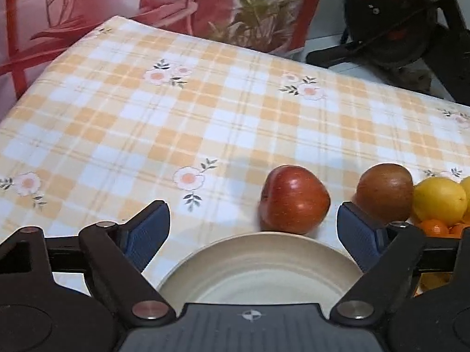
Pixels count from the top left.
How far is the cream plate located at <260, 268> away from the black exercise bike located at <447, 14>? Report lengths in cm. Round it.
about 127cm
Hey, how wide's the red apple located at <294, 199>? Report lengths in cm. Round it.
about 6cm
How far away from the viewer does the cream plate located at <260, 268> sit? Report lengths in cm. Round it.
about 27cm
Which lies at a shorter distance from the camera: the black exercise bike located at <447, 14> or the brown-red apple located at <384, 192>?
the brown-red apple
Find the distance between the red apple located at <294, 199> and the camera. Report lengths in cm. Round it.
about 28cm
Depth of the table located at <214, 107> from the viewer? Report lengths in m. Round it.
about 0.43m
